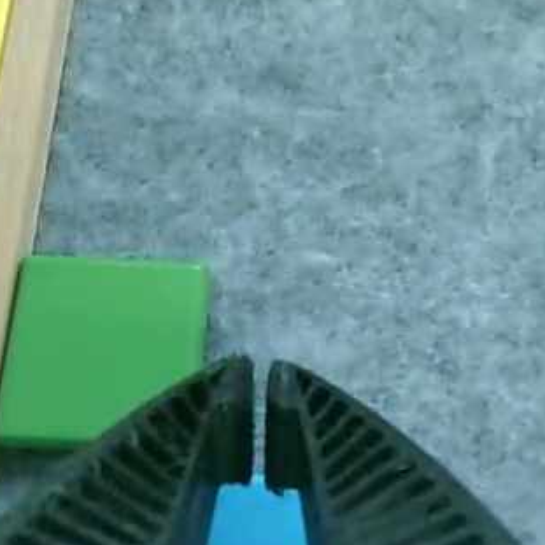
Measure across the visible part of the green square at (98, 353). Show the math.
Actual size ≈ 3.6 cm
Edge pixels: (7, 349), (203, 358)
Size in pixels = √((203 - 7)² + (358 - 349)²) = 196 px
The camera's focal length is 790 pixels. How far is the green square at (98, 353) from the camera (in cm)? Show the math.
Depth = focal length × actual size / size in pixels = 790 × 3.6 / 196 = 14.5 cm
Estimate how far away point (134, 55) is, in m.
0.173
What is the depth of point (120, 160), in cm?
16.5
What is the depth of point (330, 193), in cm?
16.3
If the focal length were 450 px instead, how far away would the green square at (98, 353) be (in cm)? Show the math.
Depth = focal length × actual size / size in pixels = 450 × 3.6 / 196 = 8.3 cm
